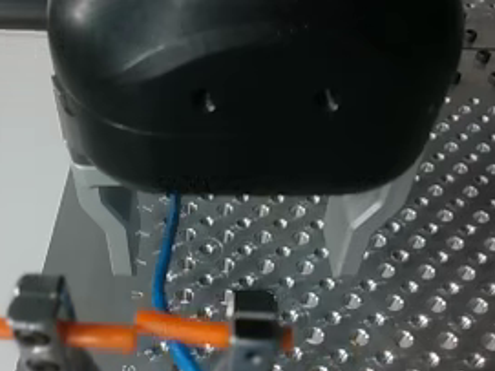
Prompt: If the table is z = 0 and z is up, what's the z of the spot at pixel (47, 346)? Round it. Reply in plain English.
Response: Its height is 6in.

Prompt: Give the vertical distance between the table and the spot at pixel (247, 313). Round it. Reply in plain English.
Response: It's 7in up.

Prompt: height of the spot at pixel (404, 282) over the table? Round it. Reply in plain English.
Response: Its height is 0in.

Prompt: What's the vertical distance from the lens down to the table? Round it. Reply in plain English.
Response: It's 9in up.

